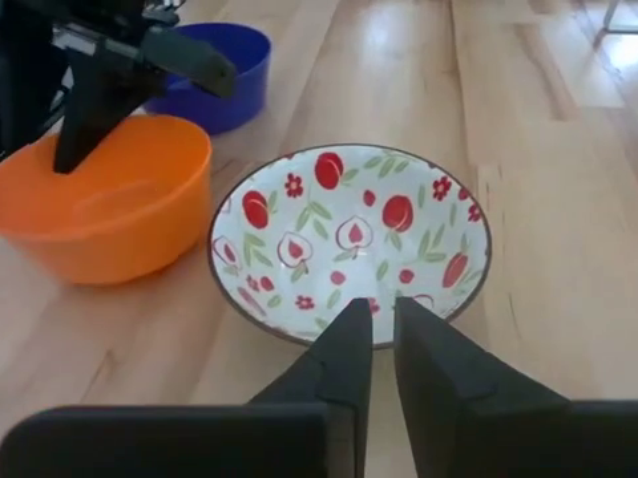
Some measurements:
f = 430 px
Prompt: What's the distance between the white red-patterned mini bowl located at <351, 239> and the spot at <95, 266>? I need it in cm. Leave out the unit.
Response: 12.9

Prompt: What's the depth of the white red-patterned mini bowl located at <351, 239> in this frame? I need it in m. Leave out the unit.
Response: 0.237

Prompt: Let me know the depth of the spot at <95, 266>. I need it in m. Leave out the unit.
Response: 0.218

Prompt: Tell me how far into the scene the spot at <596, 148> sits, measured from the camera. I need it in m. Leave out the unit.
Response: 0.305

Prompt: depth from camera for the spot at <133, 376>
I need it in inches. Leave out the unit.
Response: 8.2

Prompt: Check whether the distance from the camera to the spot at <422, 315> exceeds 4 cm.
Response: yes

